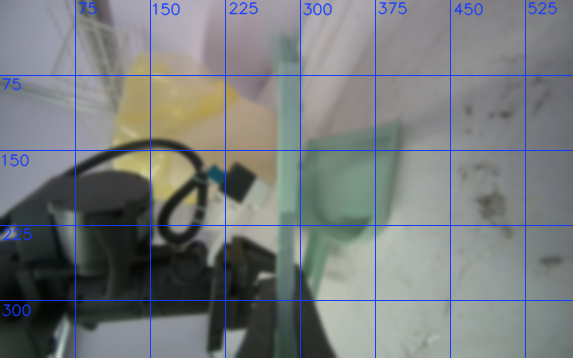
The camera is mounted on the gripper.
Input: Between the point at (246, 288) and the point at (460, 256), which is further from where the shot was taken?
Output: the point at (246, 288)
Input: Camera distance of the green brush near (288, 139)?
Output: 8.9 centimetres
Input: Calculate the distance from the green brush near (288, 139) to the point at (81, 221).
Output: 14.1 centimetres
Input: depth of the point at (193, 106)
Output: 32.8 centimetres
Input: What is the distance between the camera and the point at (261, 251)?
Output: 22.6 centimetres
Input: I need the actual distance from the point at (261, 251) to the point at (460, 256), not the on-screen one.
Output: 17.4 centimetres
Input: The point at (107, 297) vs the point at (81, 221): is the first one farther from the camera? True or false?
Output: true
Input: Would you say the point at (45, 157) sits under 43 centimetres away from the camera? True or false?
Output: false
